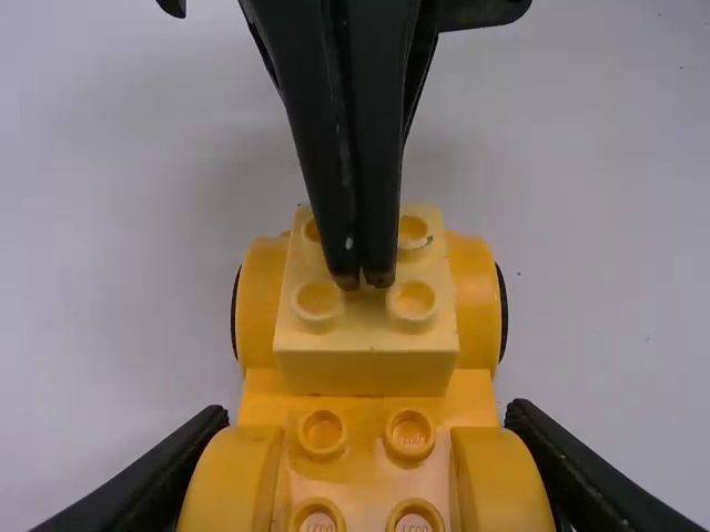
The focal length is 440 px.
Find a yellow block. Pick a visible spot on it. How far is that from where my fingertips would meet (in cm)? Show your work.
Where the fingertips would meet: at (366, 427), depth ~ 9.5 cm
Yellow block: at (368, 340), depth ~ 7.3 cm
Ahead = object depth - fingertip depth = 7.3 - 9.5 = -2.2 cm
Right of the fingertips ~ 0.0 cm
Down from the fingertips ~ -2.2 cm
Total distance = sqrt(ahead**2 + right**2 + down**2) = sqrt((-2.2)**2 + 0.0**2 + (-2.2)**2) = 3.1 cm
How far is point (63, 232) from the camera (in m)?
0.14
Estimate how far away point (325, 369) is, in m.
0.08
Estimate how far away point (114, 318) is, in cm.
12.2
